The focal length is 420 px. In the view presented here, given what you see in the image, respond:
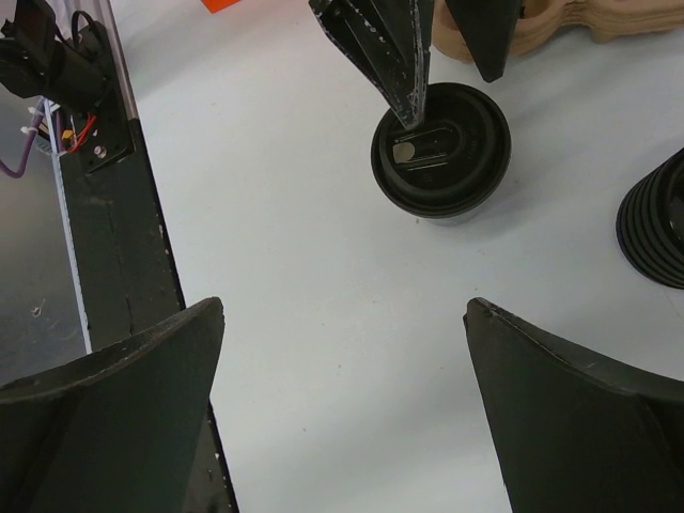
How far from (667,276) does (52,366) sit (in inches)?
23.00

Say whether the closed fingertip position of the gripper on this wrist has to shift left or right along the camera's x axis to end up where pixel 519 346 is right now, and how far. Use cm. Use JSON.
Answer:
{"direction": "right", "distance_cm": 4.5}

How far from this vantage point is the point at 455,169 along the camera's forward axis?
255 millimetres

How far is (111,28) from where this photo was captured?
0.528m

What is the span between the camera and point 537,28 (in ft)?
0.992

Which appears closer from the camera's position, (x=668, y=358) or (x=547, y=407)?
(x=547, y=407)

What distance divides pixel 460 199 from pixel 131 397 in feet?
0.717

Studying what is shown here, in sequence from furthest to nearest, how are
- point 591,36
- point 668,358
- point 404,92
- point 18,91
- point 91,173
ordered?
point 91,173
point 18,91
point 591,36
point 668,358
point 404,92

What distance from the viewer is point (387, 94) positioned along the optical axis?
0.235 metres

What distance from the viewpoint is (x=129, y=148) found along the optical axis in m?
0.477

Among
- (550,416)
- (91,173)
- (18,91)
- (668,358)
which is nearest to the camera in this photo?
(550,416)

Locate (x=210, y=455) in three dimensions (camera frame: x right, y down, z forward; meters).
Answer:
(-0.128, 0.184, 0.388)

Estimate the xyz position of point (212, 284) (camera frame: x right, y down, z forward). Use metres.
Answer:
(-0.135, 0.026, 0.420)

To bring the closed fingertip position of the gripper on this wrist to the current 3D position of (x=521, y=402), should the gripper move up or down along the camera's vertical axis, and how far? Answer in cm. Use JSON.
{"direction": "down", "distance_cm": 1.9}

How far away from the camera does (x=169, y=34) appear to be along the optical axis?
19.55 inches

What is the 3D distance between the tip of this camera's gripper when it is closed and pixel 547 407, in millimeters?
76

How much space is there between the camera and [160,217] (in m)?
0.456

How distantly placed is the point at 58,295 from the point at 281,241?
0.941 feet

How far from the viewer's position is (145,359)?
93 mm

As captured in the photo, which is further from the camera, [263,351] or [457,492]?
[263,351]

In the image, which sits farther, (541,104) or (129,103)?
(129,103)

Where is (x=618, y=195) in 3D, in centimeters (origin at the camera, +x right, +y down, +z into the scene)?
(21.2, -5.0, 32.4)

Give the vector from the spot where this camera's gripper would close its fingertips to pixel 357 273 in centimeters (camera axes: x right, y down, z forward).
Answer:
(1.1, -0.5, 22.7)

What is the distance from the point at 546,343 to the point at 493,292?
0.250 m

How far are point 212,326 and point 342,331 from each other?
0.242 m

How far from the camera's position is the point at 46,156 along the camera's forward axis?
52.5 centimetres

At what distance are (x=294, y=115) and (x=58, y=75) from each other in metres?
0.261
